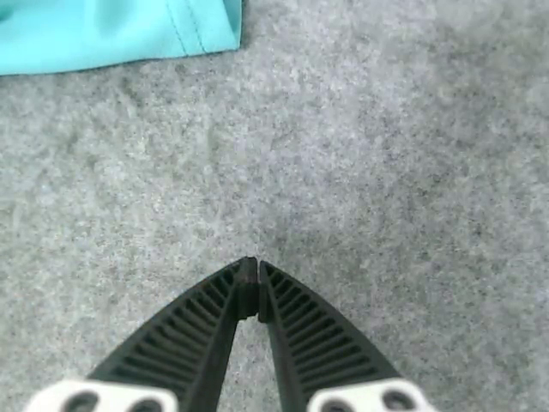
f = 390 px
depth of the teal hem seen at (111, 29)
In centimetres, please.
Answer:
13.5cm.
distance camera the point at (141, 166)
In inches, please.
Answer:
5.7in from the camera.
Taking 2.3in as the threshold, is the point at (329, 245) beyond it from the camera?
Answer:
yes
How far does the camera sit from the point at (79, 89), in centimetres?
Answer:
That's 15.1cm.
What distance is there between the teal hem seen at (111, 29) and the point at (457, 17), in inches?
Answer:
Estimated: 4.9in.
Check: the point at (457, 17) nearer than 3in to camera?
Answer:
no
